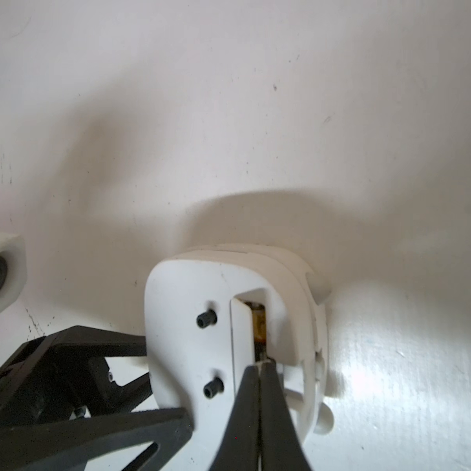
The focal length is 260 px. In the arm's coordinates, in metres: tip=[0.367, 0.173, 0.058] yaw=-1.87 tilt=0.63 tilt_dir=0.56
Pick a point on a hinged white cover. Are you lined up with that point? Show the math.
Hinged white cover: at (241, 338)
Where the gripper would land if it went straight down: (300, 330)
Offset right in the image ~ -0.010 m
Offset up in the image ~ 0.009 m, after correcting for the viewing angle (in raw pixels, the point is below the landing spot)
Image right, in the arm's axes = (cos(yaw), sin(yaw)) = (cos(-1.87), sin(-1.87)) = (-0.295, -0.956)
Image up, in the arm's axes = (-sin(yaw), cos(yaw)) = (0.956, -0.295)
Move = offset right * image right + offset up * image up = -0.010 * (-0.295, -0.956) + 0.009 * (0.956, -0.295) = (0.012, 0.007) m
Goal = tip + move = (0.367, 0.173) + (0.012, 0.007) = (0.379, 0.180) m
Length of the move = sqrt(0.012**2 + 0.007**2) = 0.014 m
Lined up (within 0.02 m)? 0.014 < 0.02, so yes
